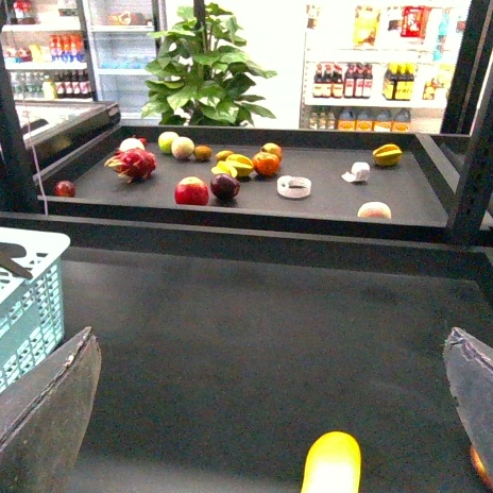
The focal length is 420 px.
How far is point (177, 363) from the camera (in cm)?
67.8
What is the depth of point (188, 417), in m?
0.59
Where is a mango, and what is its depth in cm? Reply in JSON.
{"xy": [333, 463], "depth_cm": 48.6}
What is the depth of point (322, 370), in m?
0.66
